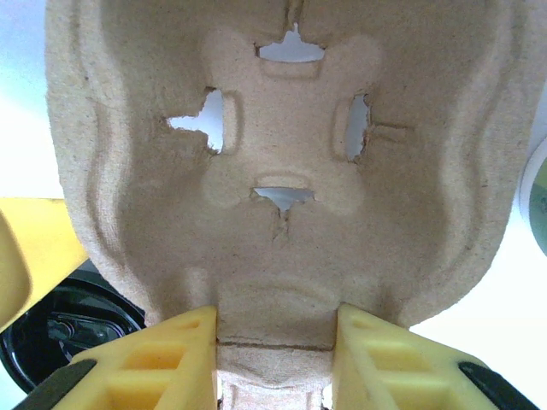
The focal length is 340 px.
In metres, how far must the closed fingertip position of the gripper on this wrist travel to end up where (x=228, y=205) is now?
0.037

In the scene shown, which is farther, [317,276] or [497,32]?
[317,276]

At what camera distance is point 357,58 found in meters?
0.097

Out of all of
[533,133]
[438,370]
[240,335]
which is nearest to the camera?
[438,370]

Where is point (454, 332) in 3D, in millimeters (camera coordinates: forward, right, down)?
(146, 80, 56)

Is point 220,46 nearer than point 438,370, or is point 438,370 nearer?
point 438,370

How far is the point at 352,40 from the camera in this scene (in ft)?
0.309

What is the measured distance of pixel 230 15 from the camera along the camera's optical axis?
0.091m

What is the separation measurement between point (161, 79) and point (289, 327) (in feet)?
0.235

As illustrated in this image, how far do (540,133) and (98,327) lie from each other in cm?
21.4

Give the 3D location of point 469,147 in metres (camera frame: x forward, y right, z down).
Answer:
(0.073, 0.043, -0.013)

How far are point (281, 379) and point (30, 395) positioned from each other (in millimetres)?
53

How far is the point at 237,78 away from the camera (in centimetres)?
10.4

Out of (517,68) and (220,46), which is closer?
(517,68)

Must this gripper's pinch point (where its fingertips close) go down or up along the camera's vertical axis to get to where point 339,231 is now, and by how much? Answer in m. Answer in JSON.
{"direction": "up", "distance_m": 0.026}

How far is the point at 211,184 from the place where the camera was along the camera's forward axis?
0.105 metres

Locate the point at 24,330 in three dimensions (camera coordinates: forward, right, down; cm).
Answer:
(17.0, -12.6, 6.4)

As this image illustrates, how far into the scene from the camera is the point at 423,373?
0.060 metres

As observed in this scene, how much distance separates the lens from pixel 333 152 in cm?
10.9

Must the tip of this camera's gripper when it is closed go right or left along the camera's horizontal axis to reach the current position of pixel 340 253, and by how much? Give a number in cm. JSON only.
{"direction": "right", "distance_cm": 1.8}

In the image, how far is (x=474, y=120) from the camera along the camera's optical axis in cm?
7.1

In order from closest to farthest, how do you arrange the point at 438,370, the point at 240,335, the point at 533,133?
the point at 438,370 < the point at 240,335 < the point at 533,133

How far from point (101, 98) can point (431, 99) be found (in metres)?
0.076

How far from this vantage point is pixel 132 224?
8.6 cm

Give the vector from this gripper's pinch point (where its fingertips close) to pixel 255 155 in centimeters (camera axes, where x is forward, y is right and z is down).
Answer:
(1.6, -0.7, -5.0)

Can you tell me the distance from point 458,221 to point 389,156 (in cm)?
2.6

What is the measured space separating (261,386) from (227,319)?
0.020 meters
